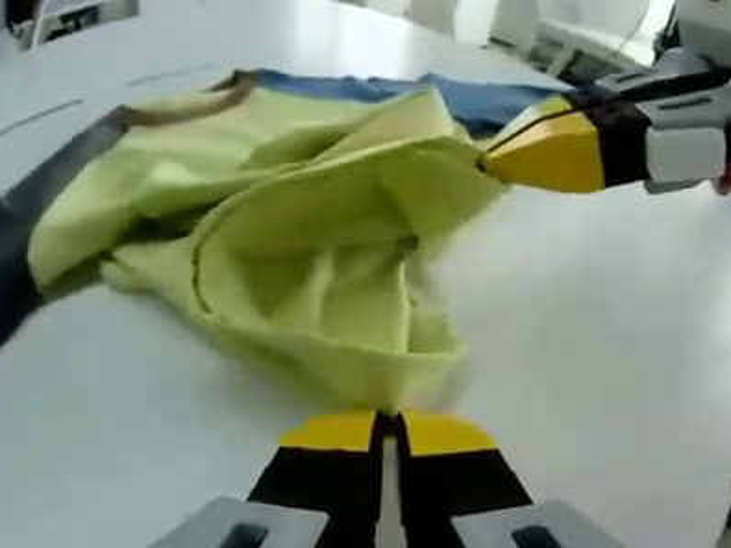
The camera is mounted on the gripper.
Comparing the spot at column 561, row 367 and the spot at column 504, row 95, the smaller distance from the camera belongs to the spot at column 561, row 367.
In the real scene, the white table near column 609, row 345 and the crumpled yellow-green garment near column 304, row 223 are separated by 141 millimetres, point to point.
The crumpled yellow-green garment near column 304, row 223 has a depth from the camera of 147 millimetres.
distance from the spot at column 500, row 252 to the spot at column 687, row 84 is roughly 125 millimetres
